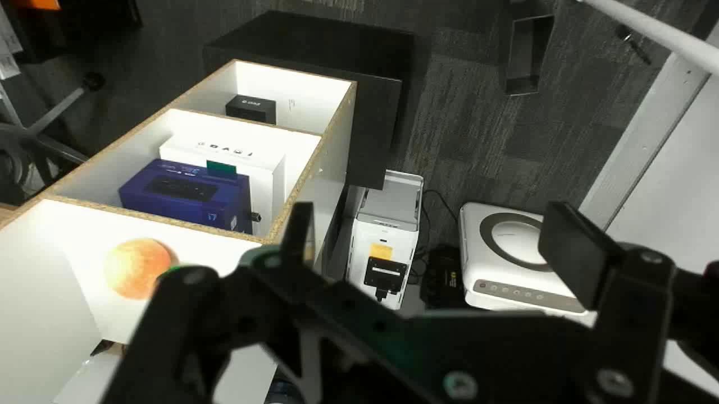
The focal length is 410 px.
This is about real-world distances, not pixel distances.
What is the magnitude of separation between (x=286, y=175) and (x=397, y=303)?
76.1 cm

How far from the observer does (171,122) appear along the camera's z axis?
0.639m

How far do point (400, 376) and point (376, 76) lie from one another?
0.800 m

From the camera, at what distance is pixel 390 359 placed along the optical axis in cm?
7.2

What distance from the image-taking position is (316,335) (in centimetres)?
9.3

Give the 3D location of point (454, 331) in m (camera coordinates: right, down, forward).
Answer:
(0.019, 0.027, 0.086)

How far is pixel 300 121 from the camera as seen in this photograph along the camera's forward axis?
0.851 metres

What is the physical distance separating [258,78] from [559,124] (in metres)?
0.850

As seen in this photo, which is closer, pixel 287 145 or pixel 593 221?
pixel 287 145

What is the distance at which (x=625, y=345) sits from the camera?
0.244 feet

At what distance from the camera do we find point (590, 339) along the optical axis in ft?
0.247

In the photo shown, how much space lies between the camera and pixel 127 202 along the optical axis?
0.574 m

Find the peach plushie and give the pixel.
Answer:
(137,269)

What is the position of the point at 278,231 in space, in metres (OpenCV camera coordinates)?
(-0.097, 0.033, 0.487)

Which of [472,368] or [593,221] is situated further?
[593,221]

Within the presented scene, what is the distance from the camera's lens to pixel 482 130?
122.4cm

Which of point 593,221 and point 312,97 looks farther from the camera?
point 593,221

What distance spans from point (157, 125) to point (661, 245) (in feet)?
3.807
